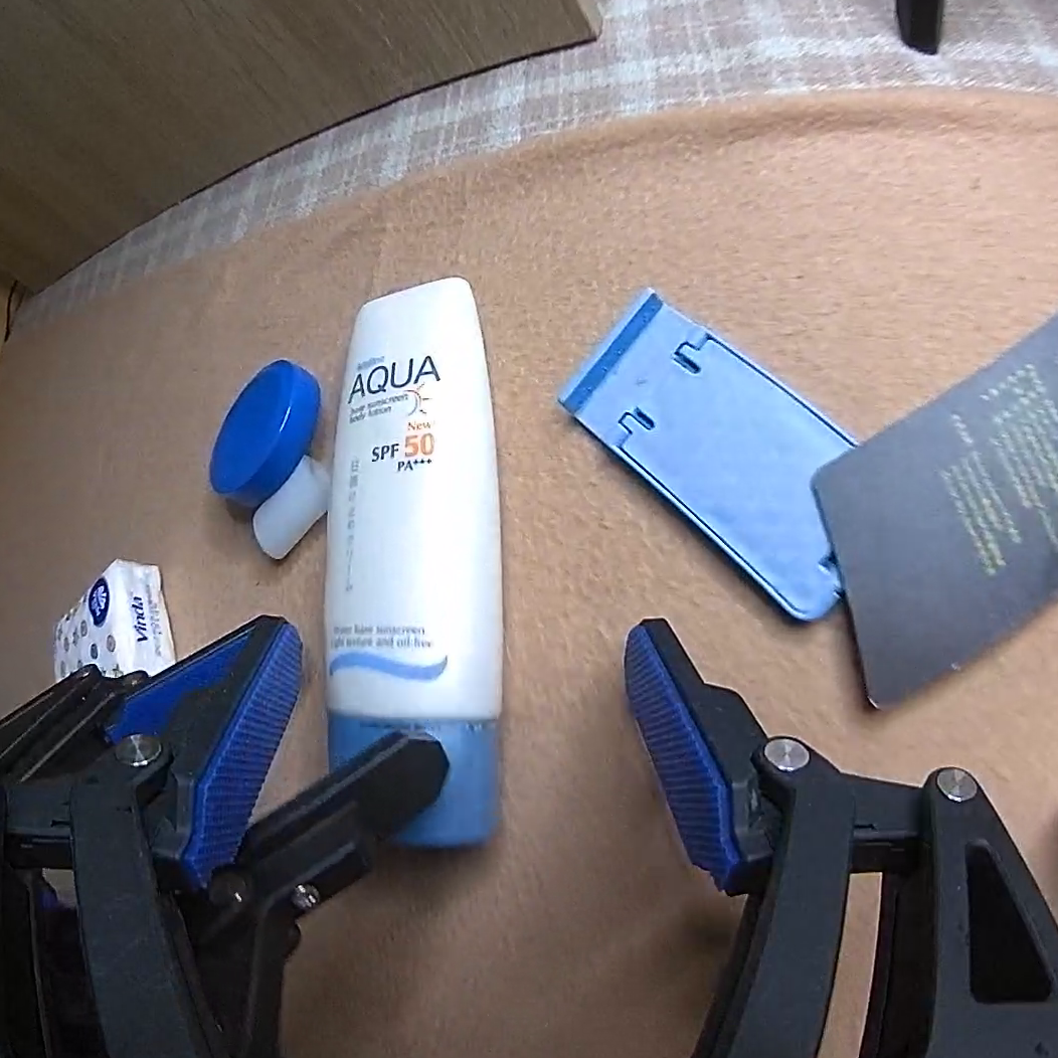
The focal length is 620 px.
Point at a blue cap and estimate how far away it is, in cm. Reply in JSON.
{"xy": [269, 425], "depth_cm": 18.2}
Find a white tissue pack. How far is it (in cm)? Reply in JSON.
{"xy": [118, 630], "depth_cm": 19.5}
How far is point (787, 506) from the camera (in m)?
0.111
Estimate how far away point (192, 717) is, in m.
0.083
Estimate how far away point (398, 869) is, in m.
0.142
